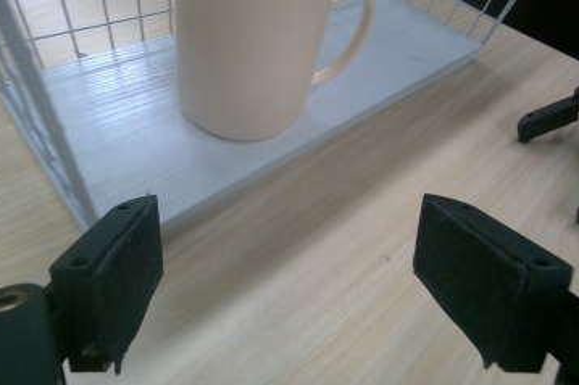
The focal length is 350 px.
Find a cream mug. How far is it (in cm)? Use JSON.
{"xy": [249, 41], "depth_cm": 16.3}
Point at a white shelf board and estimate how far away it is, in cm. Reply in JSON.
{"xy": [145, 153], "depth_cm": 20.3}
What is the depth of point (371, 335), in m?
0.17
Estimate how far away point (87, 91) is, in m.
0.23
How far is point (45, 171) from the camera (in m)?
0.20
